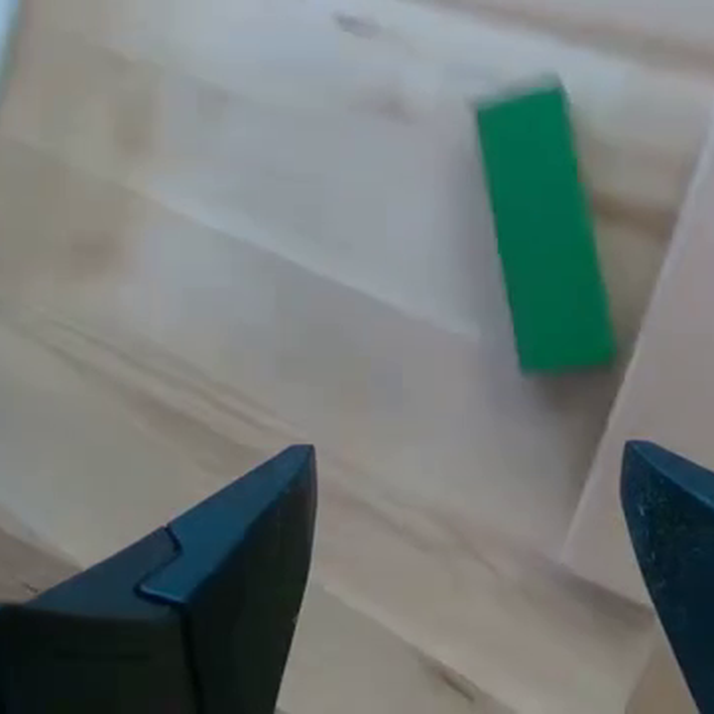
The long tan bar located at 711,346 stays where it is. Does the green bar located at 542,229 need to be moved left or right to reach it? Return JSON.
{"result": "right"}
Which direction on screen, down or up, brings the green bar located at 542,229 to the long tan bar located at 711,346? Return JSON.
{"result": "down"}
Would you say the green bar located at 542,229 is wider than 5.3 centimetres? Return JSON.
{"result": false}
